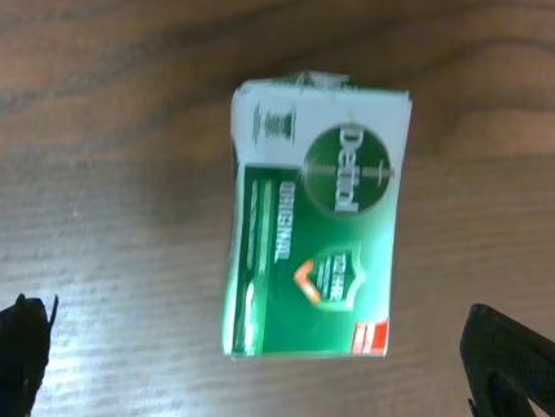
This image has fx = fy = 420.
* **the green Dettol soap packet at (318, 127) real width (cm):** 4.9
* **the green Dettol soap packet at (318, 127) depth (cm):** 12.3
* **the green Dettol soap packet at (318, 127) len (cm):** 8.9
